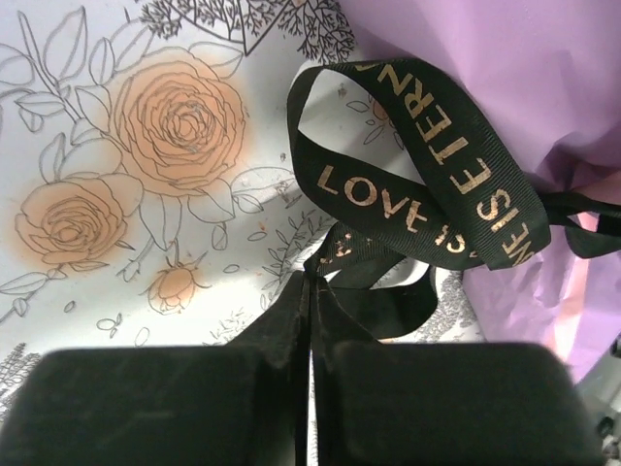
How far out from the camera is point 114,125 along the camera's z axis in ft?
0.339

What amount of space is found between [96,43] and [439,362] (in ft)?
0.347

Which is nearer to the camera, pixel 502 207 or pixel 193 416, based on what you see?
pixel 193 416

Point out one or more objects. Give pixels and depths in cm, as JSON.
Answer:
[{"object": "ribbon", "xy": [456, 166], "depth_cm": 10.8}]

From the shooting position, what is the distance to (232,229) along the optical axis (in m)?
0.137

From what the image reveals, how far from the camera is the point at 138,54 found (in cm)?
9.9

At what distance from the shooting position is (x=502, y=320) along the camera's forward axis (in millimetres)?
216

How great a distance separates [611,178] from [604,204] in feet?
0.050

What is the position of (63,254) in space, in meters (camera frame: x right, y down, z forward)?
(-0.071, 0.006, 0.111)

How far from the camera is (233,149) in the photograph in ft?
0.407

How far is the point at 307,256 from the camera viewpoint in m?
0.161

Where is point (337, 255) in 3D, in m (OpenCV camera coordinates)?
(0.012, 0.009, 0.147)

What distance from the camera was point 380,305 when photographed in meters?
0.185

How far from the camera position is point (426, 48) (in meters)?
0.099

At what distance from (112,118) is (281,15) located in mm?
58

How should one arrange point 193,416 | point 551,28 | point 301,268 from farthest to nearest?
1. point 301,268
2. point 551,28
3. point 193,416

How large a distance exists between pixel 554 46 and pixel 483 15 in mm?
23

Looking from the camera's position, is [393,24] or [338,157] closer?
[393,24]
